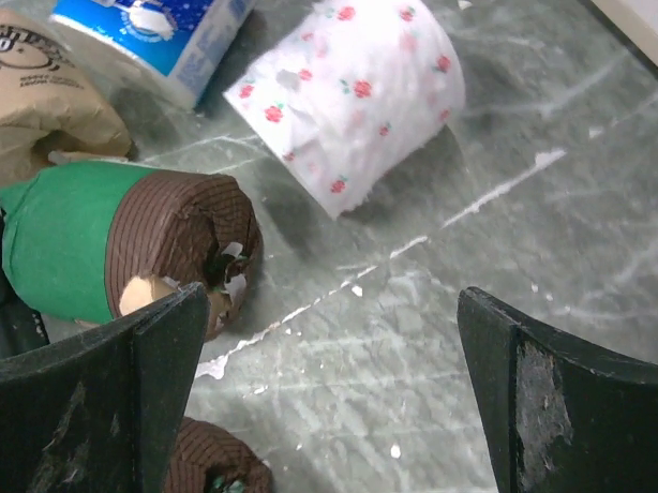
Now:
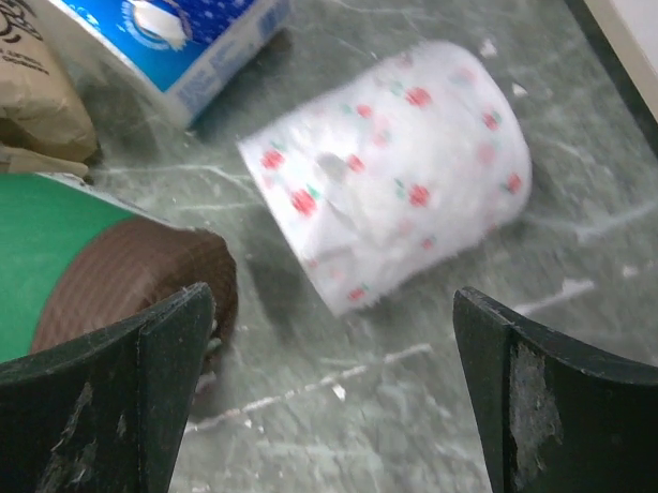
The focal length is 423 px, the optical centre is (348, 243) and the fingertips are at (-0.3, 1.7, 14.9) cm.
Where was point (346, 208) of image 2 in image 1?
[304, 109]
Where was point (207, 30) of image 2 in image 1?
[188, 19]
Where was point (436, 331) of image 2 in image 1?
[430, 222]
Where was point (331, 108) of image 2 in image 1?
[284, 43]
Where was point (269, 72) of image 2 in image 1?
[252, 49]
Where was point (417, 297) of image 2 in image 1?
[407, 198]
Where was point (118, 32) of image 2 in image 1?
[122, 35]
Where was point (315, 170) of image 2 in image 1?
[277, 88]
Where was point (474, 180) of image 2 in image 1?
[405, 66]
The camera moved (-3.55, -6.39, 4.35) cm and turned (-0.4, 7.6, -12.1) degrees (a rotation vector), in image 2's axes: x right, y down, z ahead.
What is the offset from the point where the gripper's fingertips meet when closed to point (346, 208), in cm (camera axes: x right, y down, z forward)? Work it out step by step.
Same point in image 1: (304, 109)
Lens distortion: small
Corrected for the turn = (304, 109) rotated by (0.4, -7.6, 12.1) degrees = (277, 91)
Disparity in y = 91 − 208 = -117 px
Pixels from centre = 91 − 243 = -152 px
Depth = (focal length × move down − pixels from centre × move ahead) ÷ disparity = (423 × (-6.39) − (-152) × 4.35) ÷ (-117) = (-2702.97 − (-661.2)) ÷ (-117) = -2041.77 ÷ (-117) = 17.5 cm
Right of the camera = (x − centre x) × depth ÷ focal length = (346 − 348) × 17.5 ÷ 423 = -0.1 cm
Down from the camera = (y − centre y) × depth ÷ focal length = (208 − 243) × 17.5 ÷ 423 = -1.4 cm
From the fingertips = (right, down, depth) − fingertips = (-0.1, -1.4, 17.5) − (-0.3, 1.7, 14.9) = (0.2, -3.1, 2.6) cm
Is that point where the fingertips would close? no
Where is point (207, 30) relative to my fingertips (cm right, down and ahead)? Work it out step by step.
Same point in image 1: (188, 19)
Lens distortion: small
Corrected for the turn = (188, 19) rotated by (0.4, -7.6, 12.1) degrees = (175, -33)
Disparity in y = -33 − 30 = -63 px
Pixels from centre = -33 − 243 = -276 px
Depth = (focal length × move down − pixels from centre × move ahead) ÷ disparity = (423 × (-6.39) − (-276) × 4.35) ÷ (-63) = (-2702.97 − (-1200.6)) ÷ (-63) = -1502.37 ÷ (-63) = 23.8 cm
Right of the camera ≈ -8.1 cm
Down from the camera ≈ -12.1 cm
From the fingertips = (right, down, depth) − fingertips = (-8.1, -12.1, 23.8) − (-0.3, 1.7, 14.9) = (-7.8, -13.8, 8.9) cm
Is that point where the fingertips would close? no
